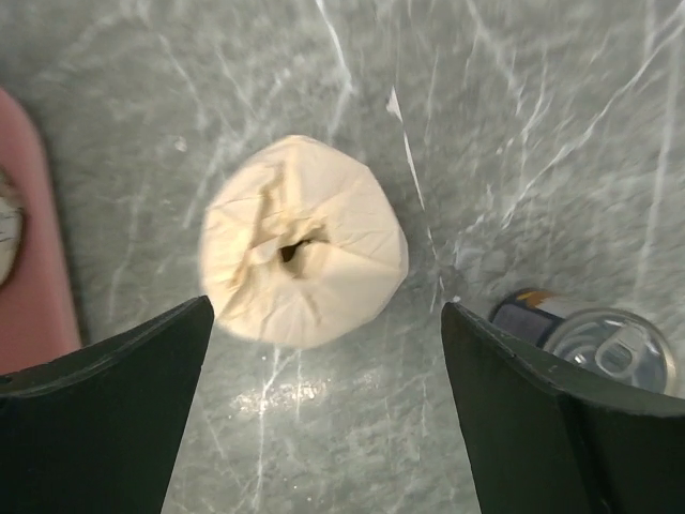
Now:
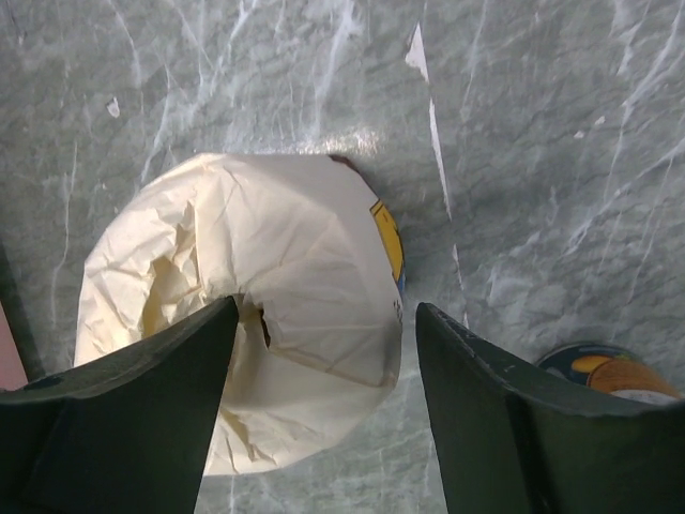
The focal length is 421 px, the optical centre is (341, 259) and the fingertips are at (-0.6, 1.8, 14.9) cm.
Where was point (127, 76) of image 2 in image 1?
[192, 122]
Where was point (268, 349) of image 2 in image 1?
[332, 248]
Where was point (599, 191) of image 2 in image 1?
[517, 185]
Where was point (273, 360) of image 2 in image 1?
[333, 252]
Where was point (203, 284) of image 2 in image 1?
[288, 206]
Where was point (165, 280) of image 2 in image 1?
[265, 203]
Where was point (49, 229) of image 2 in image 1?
[117, 237]
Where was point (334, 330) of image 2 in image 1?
[371, 234]
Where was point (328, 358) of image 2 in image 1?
[367, 250]
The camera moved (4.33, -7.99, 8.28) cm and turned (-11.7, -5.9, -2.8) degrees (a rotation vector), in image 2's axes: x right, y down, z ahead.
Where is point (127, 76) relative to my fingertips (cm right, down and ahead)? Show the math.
Match in image 1: (192, 122)
Lens distortion: small
Without the rotation = (192, 122) rotated by (11.7, 5.9, 2.8) degrees = (237, 18)
Parallax in x = 237 − 127 = 110 px
Pixels from centre = 237 − 341 = -104 px
Depth = (focal length × move right − pixels from centre × move ahead) / parallax = (421 × 4.33 − (-104) × 8.28) / 110 = (1822.93 − (-861.12)) / 110 = 2684.05 / 110 = 24.4 cm
Right of the camera ≈ -12.5 cm
Down from the camera ≈ -10.8 cm
From the fingertips = (right, down, depth) − fingertips = (-12.5, -10.8, 24.4) − (-0.6, 1.8, 14.9) = (-11.9, -12.6, 9.5) cm
Would the fingertips close on that exact spot? no
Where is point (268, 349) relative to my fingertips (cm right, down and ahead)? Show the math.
Match in image 1: (332, 248)
Lens distortion: small
Without the rotation = (332, 248) rotated by (11.7, 5.9, 2.8) degrees = (379, 161)
Parallax in y = 161 − 349 = -188 px
Pixels from centre = 161 − 259 = -98 px
Depth = (focal length × move down − pixels from centre × move ahead) / parallax = (421 × (-7.99) − (-98) × 8.28) / (-188) = (-3363.79 − (-811.44)) / (-188) = -2552.35 / (-188) = 13.6 cm
Right of the camera = (x − centre x) × depth / focal length = (268 − 341) × 13.6 / 421 = -2.4 cm
Down from the camera = (y − centre y) × depth / focal length = (349 − 259) × 13.6 / 421 = 2.9 cm
From the fingertips = (right, down, depth) − fingertips = (-2.4, 2.9, 13.6) − (-0.6, 1.8, 14.9) = (-1.8, 1.1, -1.3) cm
Would the fingertips close on that exact spot? yes
